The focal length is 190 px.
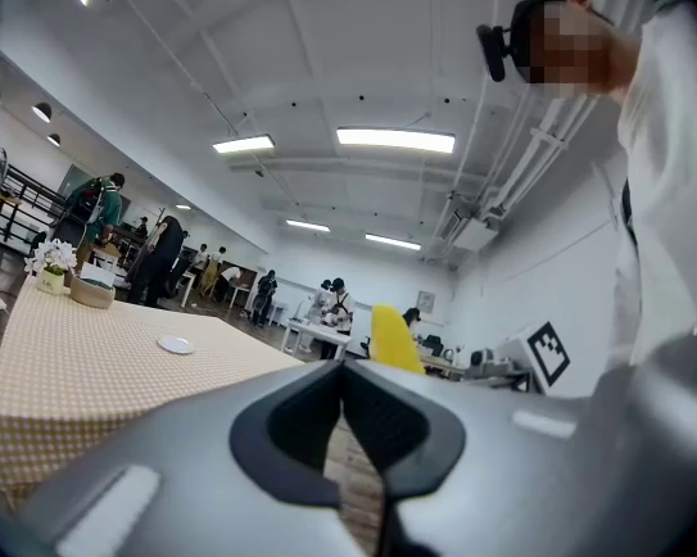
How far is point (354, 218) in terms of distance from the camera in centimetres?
477.4

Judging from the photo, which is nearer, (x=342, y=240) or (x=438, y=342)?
(x=438, y=342)

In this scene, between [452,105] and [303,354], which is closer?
[452,105]

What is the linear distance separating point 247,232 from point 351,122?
4.143m

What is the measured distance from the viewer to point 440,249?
4798mm

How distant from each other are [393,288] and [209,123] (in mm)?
5831

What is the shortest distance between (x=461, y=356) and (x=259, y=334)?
416.3 centimetres

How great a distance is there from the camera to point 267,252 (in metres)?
5.781

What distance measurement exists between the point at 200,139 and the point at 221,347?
14.710 feet

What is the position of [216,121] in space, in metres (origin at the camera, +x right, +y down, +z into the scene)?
(-2.501, -2.985, 2.519)

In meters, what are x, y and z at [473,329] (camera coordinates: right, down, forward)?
(2.328, 0.973, 3.286)

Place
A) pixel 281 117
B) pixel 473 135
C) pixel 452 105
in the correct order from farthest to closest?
pixel 281 117
pixel 452 105
pixel 473 135

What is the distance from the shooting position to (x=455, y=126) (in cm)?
194.1

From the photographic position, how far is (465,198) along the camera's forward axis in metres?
2.616

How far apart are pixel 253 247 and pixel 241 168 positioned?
2.461 m

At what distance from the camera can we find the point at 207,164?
319.1 cm

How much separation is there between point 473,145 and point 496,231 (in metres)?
1.327

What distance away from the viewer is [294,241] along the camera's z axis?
582.4 centimetres

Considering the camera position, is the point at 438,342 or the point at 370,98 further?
the point at 438,342

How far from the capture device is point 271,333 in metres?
4.461

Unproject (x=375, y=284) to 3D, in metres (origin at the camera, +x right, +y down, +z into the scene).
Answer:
(0.753, 0.165, 5.376)

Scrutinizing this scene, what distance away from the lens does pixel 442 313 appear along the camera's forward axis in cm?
506.3

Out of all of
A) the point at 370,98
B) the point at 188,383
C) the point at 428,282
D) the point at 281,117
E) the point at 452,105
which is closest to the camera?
the point at 188,383
